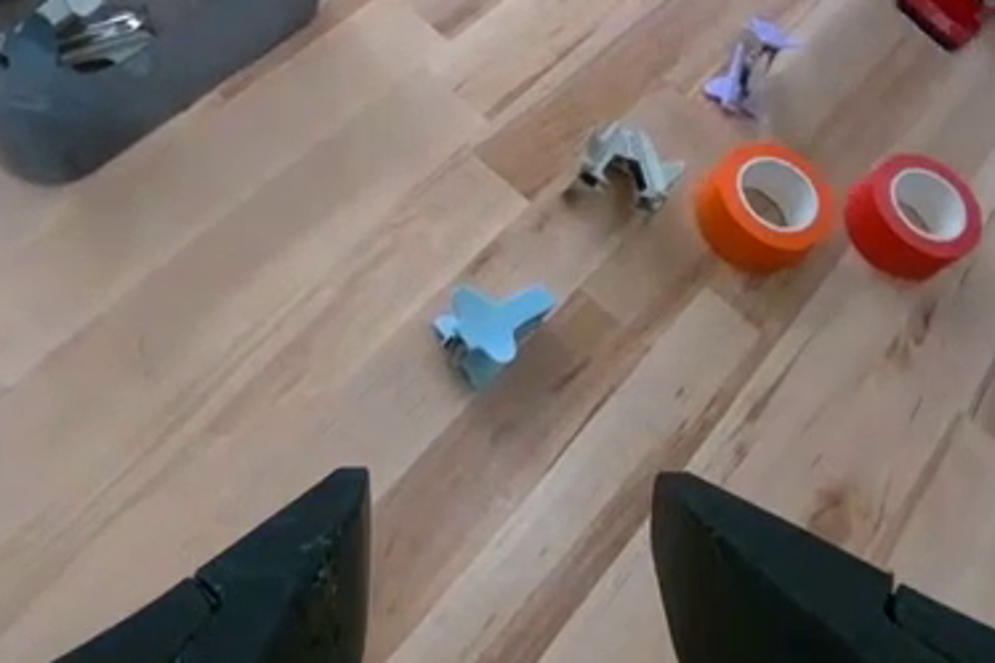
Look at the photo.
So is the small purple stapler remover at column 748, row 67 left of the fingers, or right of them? Right
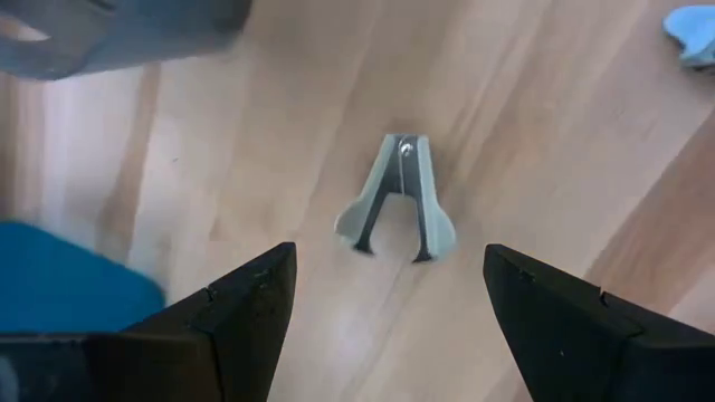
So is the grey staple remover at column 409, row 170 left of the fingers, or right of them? Right
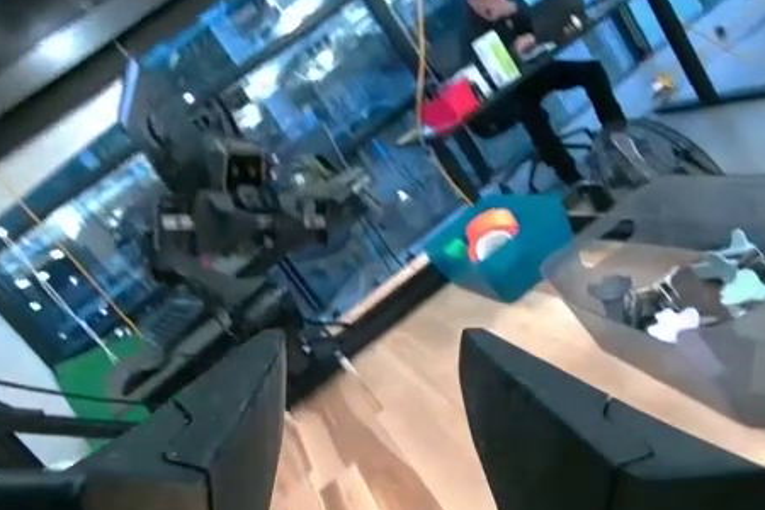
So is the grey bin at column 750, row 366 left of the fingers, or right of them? Right
